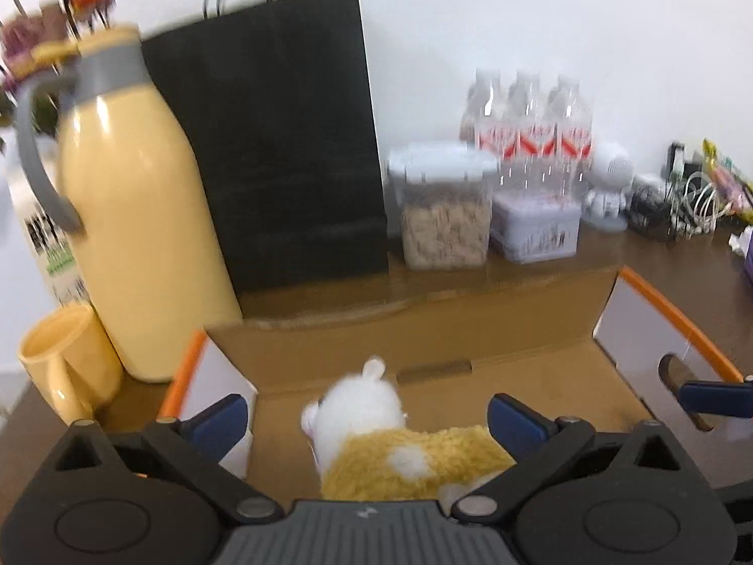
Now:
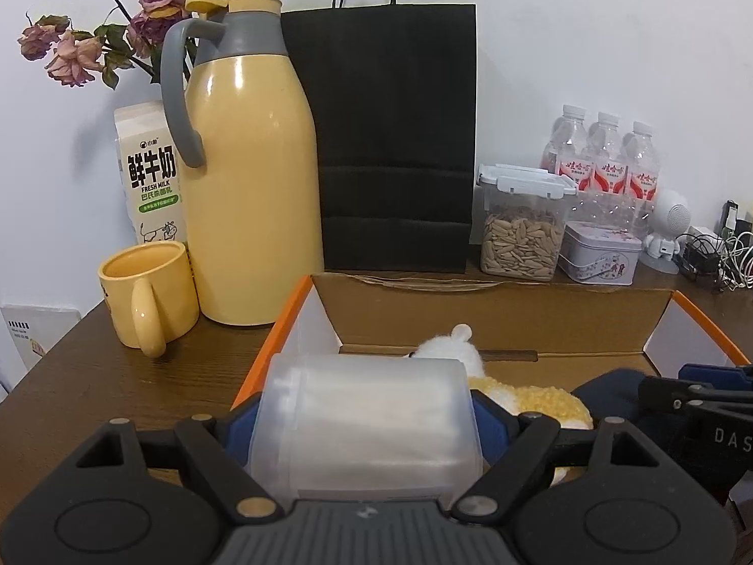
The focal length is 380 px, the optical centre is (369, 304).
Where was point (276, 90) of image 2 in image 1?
[140, 128]
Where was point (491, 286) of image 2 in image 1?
[398, 308]
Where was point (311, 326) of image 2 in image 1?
[215, 380]
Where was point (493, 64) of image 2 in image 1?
[391, 39]
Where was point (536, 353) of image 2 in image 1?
[469, 362]
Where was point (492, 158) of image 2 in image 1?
[403, 138]
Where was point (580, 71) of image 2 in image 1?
[491, 30]
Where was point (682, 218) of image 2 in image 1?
[623, 171]
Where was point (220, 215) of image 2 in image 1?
[111, 276]
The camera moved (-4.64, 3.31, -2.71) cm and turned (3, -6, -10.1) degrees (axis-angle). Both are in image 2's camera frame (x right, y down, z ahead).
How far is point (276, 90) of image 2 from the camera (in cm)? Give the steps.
Same point in image 1: (140, 128)
Lens distortion: too large to triangulate
Estimated depth ≈ 28.0 cm
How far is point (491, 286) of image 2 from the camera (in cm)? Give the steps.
Same point in image 1: (398, 308)
Lens distortion: small
Without the rotation = (398, 308) rotated by (-3, 6, 10.1) degrees = (435, 337)
Disparity in x = 435 - 491 = -56 px
Pixels from centre = 435 - 369 = 66 px
Depth = (focal length × move right - pixels from centre × move ahead) / disparity = (380 × (-4.64) - 66 × (-2.71)) / (-56) = (-1763.2 - (-178.86)) / (-56) = -1584.34 / (-56) = 28.3 cm
